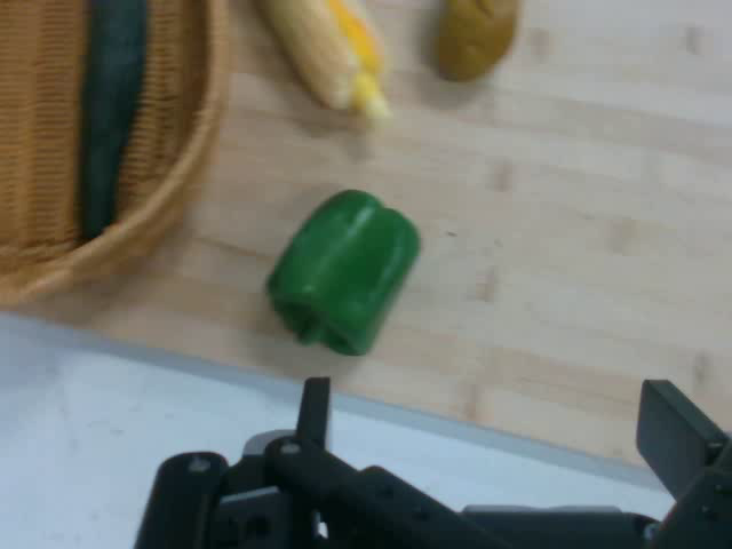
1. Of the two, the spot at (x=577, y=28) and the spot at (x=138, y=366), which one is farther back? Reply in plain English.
The spot at (x=577, y=28), by depth.
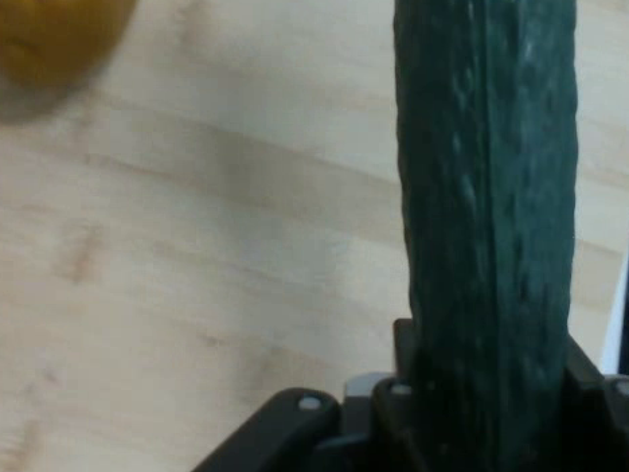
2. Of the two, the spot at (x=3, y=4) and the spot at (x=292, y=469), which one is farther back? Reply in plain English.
The spot at (x=3, y=4), by depth.
